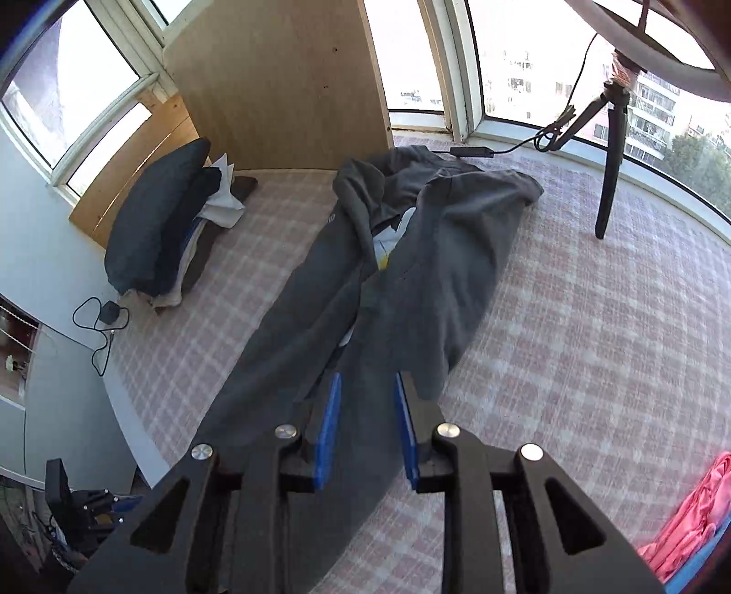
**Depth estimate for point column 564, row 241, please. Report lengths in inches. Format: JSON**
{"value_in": 10.3}

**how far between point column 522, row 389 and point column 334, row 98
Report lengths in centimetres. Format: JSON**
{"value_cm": 42.2}

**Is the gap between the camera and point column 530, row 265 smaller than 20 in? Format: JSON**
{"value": true}

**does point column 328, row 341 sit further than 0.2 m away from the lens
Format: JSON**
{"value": true}

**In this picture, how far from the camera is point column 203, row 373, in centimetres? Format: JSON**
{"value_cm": 32.9}

